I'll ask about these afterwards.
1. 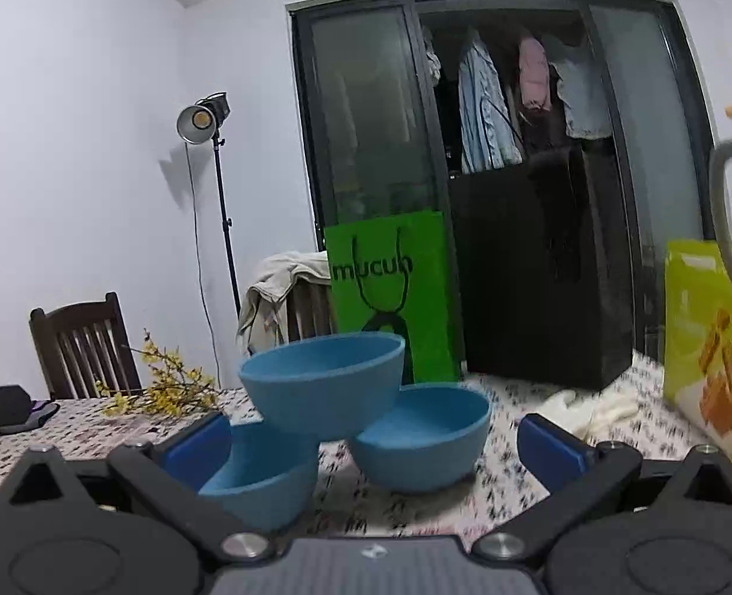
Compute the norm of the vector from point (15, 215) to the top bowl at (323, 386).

~1197mm.

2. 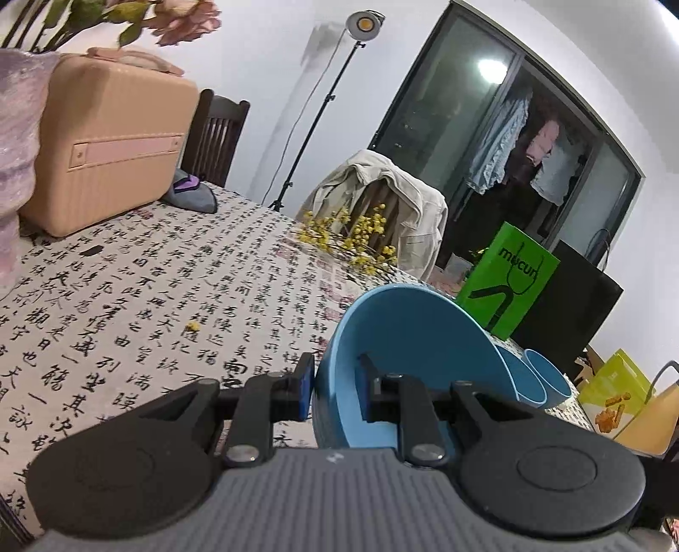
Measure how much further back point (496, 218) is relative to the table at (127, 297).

~3001mm.

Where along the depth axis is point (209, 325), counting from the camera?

~347mm.

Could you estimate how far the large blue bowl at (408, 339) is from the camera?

~211mm.

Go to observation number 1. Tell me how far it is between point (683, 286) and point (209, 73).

~2372mm.

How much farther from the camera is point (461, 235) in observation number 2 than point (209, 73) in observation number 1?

1412mm.

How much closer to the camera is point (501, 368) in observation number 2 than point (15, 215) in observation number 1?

750mm.

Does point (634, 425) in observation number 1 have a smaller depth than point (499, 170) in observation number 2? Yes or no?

Yes.

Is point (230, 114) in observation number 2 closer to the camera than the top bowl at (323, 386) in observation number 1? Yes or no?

No.

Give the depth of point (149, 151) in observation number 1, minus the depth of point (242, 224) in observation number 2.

1088mm.

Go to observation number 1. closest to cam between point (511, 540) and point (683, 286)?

Point (511, 540).

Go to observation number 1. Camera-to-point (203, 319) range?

~2092mm.

